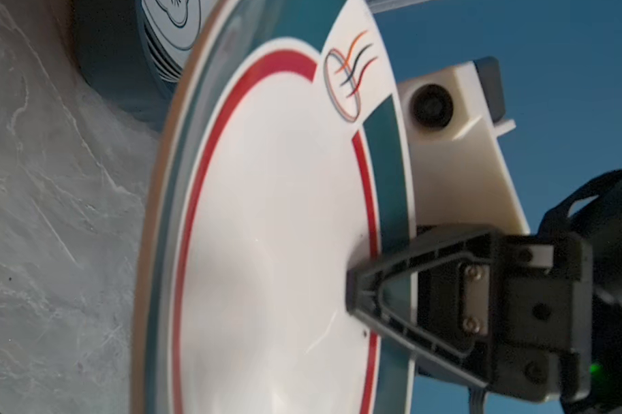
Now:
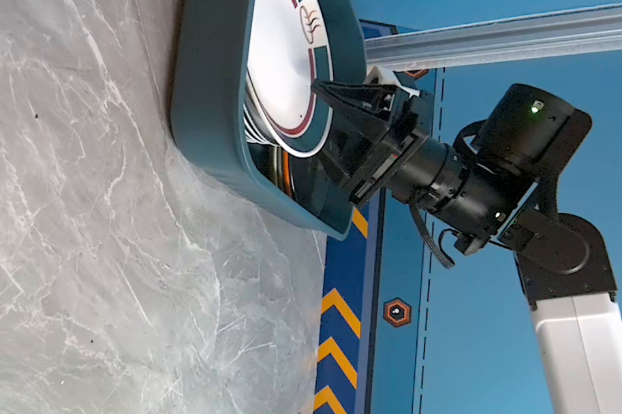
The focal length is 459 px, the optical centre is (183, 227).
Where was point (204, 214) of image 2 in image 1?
[128, 157]
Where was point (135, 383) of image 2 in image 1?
[69, 327]
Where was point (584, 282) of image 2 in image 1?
moved
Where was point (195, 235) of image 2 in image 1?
[121, 178]
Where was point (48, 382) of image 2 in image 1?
out of view
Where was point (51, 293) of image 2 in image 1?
out of view
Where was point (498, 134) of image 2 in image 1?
moved
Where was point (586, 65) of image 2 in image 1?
out of view
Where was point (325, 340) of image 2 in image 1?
hidden
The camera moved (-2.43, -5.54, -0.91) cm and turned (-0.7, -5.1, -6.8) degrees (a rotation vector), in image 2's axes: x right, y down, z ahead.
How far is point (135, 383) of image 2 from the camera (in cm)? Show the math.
Same point in image 1: (69, 327)
Lens distortion: small, but non-square pixels can throw off triangulation
Depth by eye ≈ 34.6 cm
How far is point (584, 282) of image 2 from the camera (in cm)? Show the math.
Same point in image 1: it moved, so can't triangulate
Depth by eye ≈ 36.3 cm
